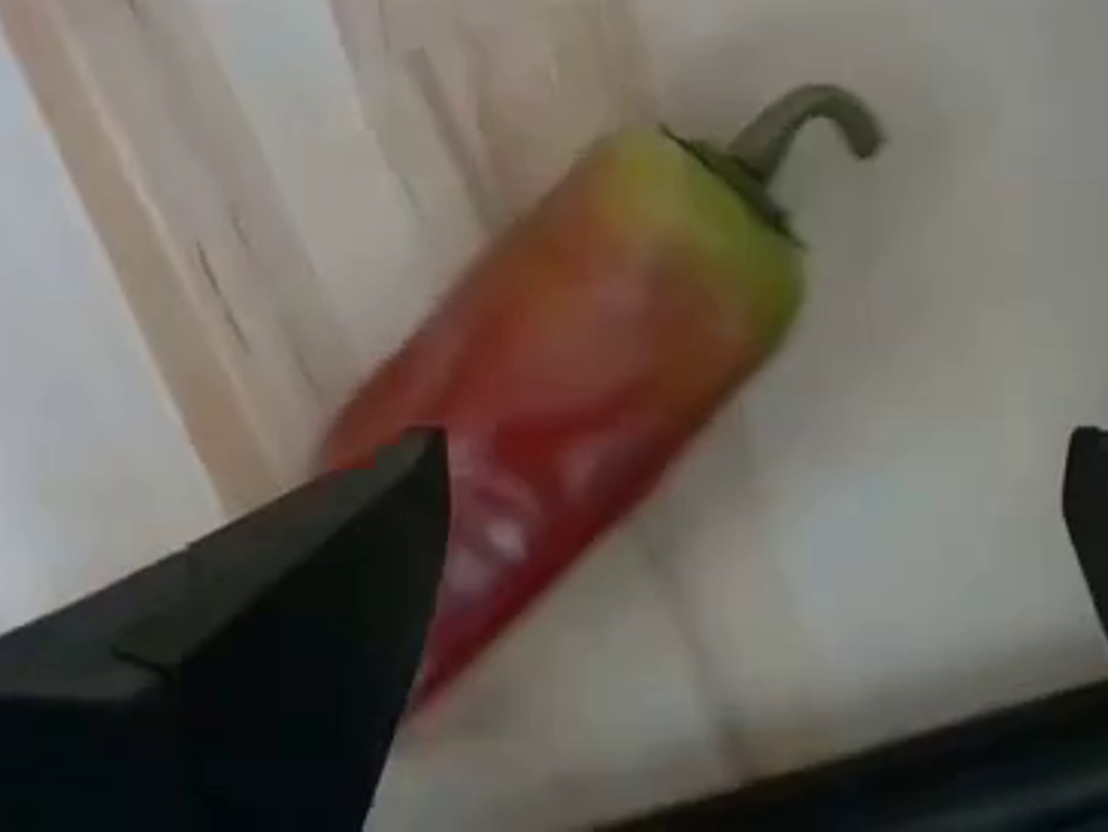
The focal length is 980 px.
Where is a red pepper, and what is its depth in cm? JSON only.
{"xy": [576, 364], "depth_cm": 12.9}
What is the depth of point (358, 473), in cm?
9.2
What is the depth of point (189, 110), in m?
0.146
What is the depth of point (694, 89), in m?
0.152
